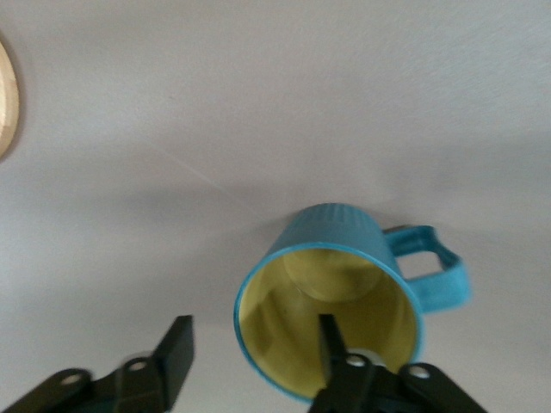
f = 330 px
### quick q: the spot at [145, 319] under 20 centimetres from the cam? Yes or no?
No

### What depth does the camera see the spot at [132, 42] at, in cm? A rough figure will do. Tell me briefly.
I'd say 23 centimetres.

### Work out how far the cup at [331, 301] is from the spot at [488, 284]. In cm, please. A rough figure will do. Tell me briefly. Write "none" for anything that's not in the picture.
Around 10 centimetres, point to point.

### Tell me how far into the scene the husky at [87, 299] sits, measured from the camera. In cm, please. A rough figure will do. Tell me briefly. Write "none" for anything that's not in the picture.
none

